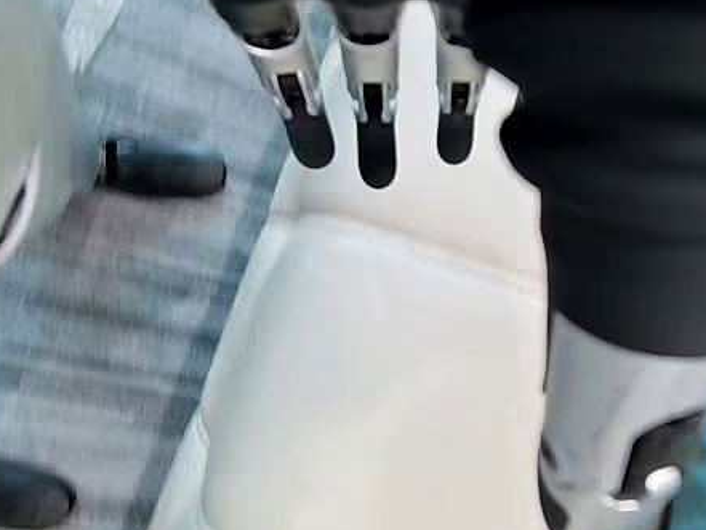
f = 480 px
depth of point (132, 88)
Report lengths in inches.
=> 23.4 inches.
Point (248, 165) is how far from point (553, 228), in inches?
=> 23.7 inches.
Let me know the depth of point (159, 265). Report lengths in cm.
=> 61.3 centimetres.
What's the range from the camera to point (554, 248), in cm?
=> 6.4 centimetres.
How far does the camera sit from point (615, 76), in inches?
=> 2.0 inches.
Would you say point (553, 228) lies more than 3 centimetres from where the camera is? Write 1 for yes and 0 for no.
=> 1
